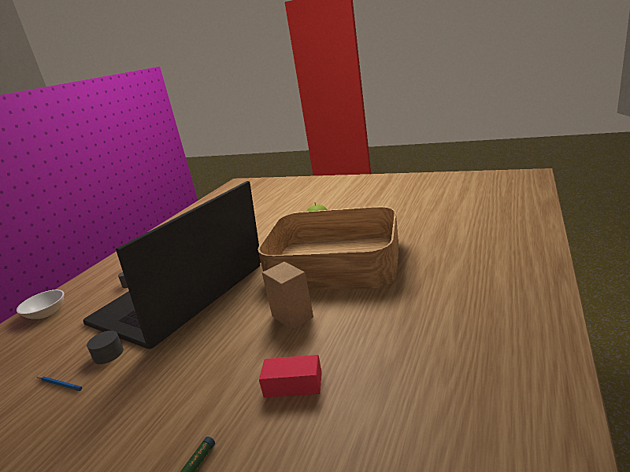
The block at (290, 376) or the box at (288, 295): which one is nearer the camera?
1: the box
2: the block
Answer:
2: the block
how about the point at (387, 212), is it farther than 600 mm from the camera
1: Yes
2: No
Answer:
1: Yes
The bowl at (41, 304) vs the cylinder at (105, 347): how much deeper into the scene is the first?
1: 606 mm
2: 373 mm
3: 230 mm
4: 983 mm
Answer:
3: 230 mm
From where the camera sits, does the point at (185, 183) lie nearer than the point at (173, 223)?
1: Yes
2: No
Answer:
2: No
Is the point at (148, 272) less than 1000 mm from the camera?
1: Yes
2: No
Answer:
1: Yes
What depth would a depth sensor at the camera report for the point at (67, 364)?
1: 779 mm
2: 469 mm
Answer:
1: 779 mm
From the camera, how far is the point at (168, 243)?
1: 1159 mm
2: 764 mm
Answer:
2: 764 mm
